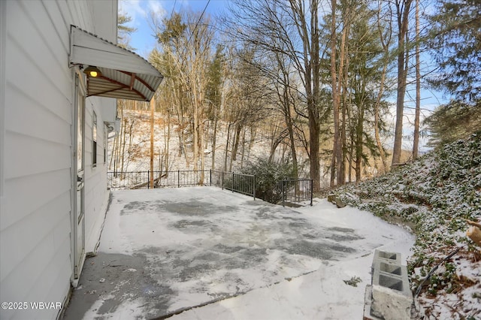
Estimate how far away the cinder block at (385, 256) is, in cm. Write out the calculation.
Opposite edges: (373, 255), (401, 258)
True size ≈ 23.9 cm
Size in the image = √((401 − 373)² + (258 − 255)²) = 28 px
Focal length ≈ 240 px
Distance from the camera = focal length × true size ÷ size in the image = 240 × 23.9 ÷ 28 = 204.9 cm
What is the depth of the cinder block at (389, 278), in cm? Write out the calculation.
Opposite edges: (372, 275), (409, 282)
True size ≈ 26.7 cm
Size in the image = √((409 − 372)² + (282 − 275)²) = 38 px
Distance from the camera = focal length × true size ÷ size in the image = 240 × 26.7 ÷ 38 = 168.6 cm
